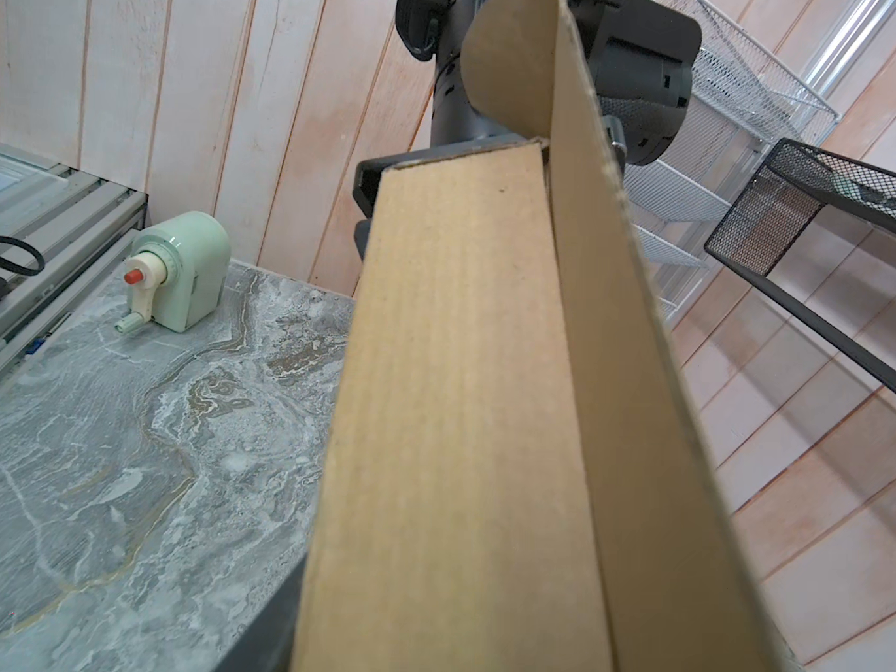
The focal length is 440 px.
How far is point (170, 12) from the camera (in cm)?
46.7
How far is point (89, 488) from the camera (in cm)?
27.8
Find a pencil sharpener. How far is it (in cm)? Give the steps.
Position in the image: (181, 274)
Edge pixels: (168, 328), (181, 213)
Size in pixels = sqrt((181 - 168)**2 + (328 - 213)**2) = 116 px
Physical size ~ 9.7 cm
Depth = focal length * physical size / size in pixels = 440 * 9.7 / 116 = 36.8 cm
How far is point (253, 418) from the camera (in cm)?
37.0
